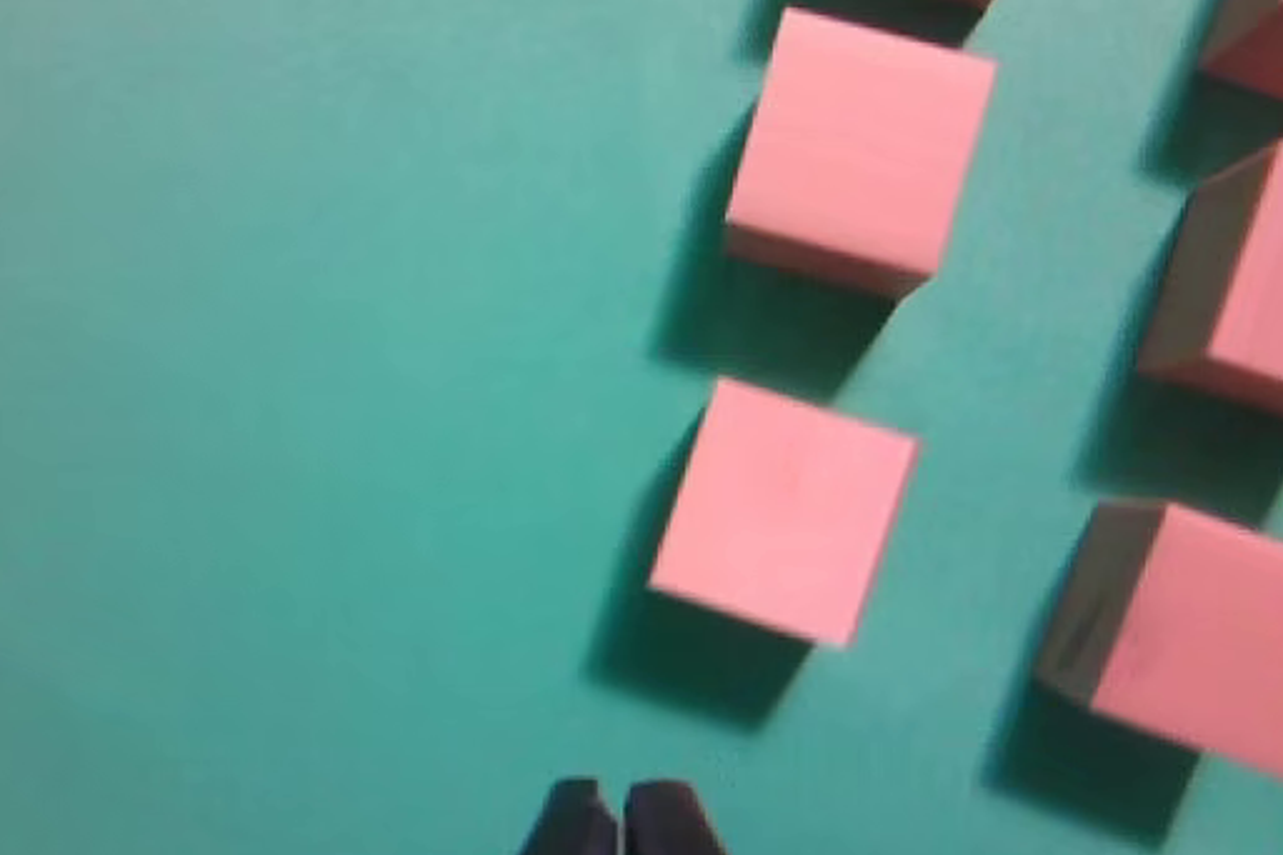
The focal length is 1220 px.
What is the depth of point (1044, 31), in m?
0.192
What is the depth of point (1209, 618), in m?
0.167
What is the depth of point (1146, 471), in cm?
19.4
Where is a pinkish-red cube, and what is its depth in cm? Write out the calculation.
Location: (864, 128)
Opposite edges: (823, 277), (892, 36)
Span in pixels = √((892 − 823)² + (277 − 36)²) = 251 px
Actual span ≈ 3.5 cm
Depth = focal length × actual span / span in pixels = 1220 × 3.5 / 251 = 17.0 cm
